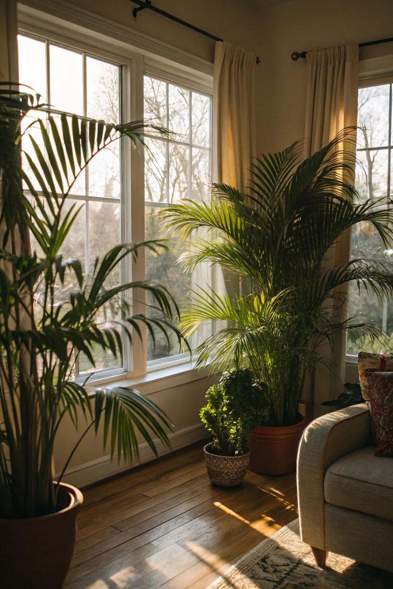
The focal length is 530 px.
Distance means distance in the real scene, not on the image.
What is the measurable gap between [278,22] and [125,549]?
362cm

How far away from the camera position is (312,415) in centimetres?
377

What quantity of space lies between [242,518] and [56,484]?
983 millimetres

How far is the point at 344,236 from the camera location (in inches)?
141

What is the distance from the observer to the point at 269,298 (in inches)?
125

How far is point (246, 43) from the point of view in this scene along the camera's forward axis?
3869mm

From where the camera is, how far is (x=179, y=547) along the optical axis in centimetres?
233

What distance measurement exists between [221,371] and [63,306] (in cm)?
138

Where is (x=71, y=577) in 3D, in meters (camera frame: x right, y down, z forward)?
(-0.50, 1.12, 2.11)

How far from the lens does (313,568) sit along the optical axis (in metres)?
2.18

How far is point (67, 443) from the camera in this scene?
9.17 feet

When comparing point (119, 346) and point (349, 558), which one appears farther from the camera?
point (349, 558)

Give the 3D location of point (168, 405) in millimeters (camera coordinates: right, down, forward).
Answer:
(-179, 713, 3410)

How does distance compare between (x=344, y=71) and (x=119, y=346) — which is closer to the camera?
(x=119, y=346)

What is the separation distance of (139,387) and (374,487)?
1.53 m

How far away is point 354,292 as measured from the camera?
3.70 m

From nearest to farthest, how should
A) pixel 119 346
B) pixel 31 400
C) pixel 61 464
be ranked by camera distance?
pixel 119 346 < pixel 31 400 < pixel 61 464

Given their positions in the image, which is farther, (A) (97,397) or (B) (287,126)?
(B) (287,126)

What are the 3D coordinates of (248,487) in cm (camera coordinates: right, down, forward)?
(29, 108, 297)

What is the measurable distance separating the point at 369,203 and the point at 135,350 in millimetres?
1872

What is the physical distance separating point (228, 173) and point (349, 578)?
8.11 ft

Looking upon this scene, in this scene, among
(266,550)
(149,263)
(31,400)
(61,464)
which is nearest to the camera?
(31,400)

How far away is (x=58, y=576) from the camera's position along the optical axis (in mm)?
1884
